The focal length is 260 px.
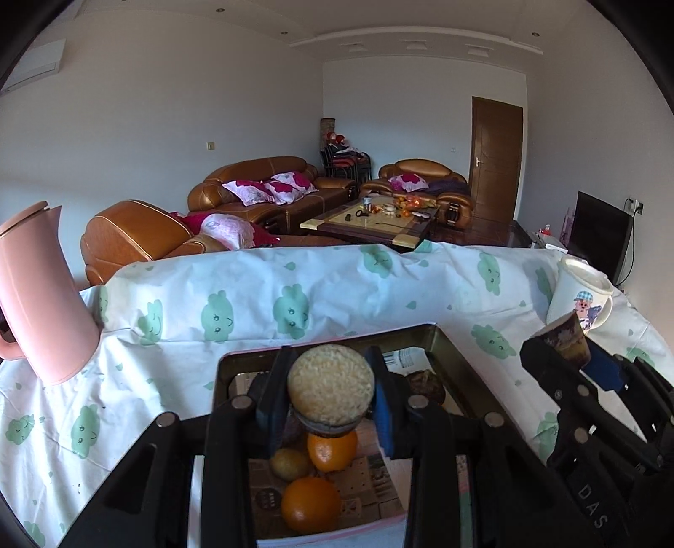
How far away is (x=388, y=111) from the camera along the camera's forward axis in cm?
353.0

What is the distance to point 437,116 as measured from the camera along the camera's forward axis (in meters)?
3.257

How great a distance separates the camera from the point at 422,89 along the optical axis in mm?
3117

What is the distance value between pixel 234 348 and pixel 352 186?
3.629m

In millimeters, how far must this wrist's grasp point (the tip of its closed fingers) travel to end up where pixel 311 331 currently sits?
160

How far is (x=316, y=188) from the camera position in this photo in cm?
332.3

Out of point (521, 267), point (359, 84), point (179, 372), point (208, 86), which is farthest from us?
point (359, 84)

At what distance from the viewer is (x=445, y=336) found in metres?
0.216

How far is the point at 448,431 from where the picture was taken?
6.2cm

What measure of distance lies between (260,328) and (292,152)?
12.872 ft

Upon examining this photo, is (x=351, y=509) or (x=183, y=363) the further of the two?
(x=183, y=363)

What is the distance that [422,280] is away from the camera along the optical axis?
0.309m

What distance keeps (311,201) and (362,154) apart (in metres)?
1.938

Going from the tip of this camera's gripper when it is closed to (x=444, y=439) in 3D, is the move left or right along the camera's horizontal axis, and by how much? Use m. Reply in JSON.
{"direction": "right", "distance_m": 0.033}

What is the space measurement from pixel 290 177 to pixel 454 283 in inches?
117.00

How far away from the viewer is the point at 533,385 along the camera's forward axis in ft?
0.637

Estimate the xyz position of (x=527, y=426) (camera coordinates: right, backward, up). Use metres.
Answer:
(0.182, -0.158, -0.127)

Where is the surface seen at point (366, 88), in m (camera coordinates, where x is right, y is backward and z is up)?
(0.644, -3.446, 3.463)

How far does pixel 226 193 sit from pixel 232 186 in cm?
9.6

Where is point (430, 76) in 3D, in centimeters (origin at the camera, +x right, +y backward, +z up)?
(167.2, -293.6, 349.2)

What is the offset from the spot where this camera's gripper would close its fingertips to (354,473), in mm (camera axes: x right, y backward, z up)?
(18, -21, -99)

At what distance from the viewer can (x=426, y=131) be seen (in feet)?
11.361

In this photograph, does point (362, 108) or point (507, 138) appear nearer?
point (507, 138)

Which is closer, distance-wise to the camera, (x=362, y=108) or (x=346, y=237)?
(x=346, y=237)

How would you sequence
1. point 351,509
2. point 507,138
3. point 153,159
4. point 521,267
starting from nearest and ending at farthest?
point 351,509 < point 521,267 < point 153,159 < point 507,138

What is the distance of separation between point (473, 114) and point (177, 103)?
4178mm

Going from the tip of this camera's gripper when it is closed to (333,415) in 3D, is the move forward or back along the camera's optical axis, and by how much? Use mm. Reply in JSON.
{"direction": "back", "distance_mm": 47}
